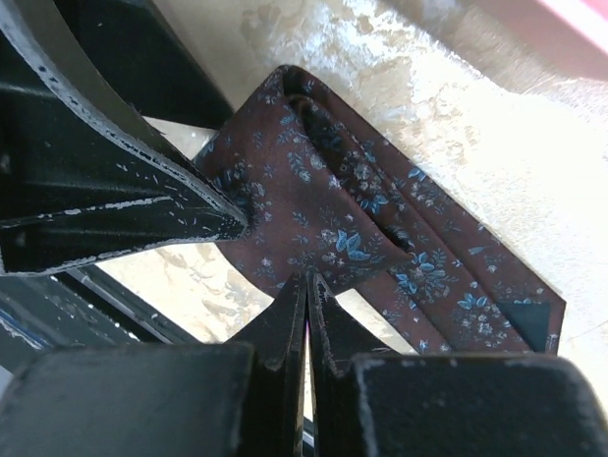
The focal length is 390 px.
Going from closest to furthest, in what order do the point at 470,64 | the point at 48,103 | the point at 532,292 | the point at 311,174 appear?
the point at 48,103 → the point at 311,174 → the point at 470,64 → the point at 532,292

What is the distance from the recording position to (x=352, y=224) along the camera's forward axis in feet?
0.481

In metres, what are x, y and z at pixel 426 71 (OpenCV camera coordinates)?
(0.055, -0.071, 0.172)

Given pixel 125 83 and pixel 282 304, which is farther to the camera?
pixel 125 83

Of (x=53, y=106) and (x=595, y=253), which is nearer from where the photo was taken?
(x=53, y=106)

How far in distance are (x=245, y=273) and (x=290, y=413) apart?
0.419ft

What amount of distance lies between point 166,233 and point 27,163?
47 mm

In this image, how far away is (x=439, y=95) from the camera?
175mm

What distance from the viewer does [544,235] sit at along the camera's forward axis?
0.607ft

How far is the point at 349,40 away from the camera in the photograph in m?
0.175

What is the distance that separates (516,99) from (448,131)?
3.1 cm

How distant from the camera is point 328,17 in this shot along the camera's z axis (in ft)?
0.571

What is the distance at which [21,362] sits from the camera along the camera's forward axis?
0.991 ft

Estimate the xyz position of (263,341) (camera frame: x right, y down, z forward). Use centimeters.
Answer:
(-0.9, 2.4, 8.3)

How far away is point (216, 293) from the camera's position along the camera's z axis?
0.795 feet

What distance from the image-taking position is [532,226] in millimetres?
185

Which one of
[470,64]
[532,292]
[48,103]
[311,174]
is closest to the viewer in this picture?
[48,103]

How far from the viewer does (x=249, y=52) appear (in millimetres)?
187

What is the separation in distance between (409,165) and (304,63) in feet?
0.229

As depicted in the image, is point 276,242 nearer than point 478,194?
Yes

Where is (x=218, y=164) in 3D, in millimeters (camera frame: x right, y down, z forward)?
(-35, -26, 159)

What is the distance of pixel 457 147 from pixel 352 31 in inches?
2.83
